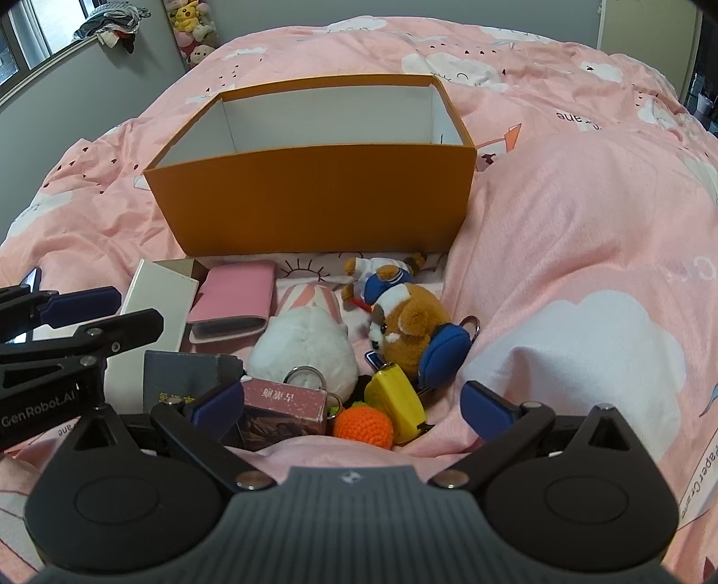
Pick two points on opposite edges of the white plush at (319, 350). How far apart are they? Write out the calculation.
True size ≈ 7.3 cm
Edge pixels: (262, 334), (356, 360)
Size in pixels = √((356 - 262)² + (360 - 334)²) = 98 px
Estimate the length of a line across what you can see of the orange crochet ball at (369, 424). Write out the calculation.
True size ≈ 4.0 cm
Edge pixels: (335, 416), (393, 430)
Size in pixels = √((393 - 335)² + (430 - 416)²) = 60 px
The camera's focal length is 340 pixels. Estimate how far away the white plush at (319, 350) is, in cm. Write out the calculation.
Distance = focal length × true size / size in pixels = 340 × 7.3 / 98 = 25.3 cm
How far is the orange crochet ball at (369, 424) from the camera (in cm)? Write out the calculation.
Distance = focal length × true size / size in pixels = 340 × 4.0 / 60 = 22.7 cm
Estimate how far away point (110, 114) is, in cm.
122.2
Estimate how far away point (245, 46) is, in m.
0.852
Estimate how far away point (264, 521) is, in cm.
4.5
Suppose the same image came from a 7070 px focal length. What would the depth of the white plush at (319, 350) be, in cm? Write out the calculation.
Distance = focal length × true size / size in pixels = 7070 × 7.3 / 98 = 526.6 cm
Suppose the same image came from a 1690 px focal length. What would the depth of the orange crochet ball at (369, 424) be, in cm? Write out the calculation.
Distance = focal length × true size / size in pixels = 1690 × 4.0 / 60 = 112.7 cm
